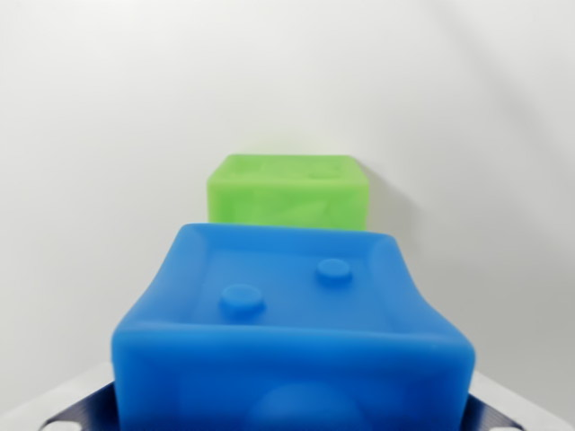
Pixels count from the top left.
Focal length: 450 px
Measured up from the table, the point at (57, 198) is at 0 in.
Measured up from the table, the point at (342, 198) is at 2 in.
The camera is 8 in above the table.
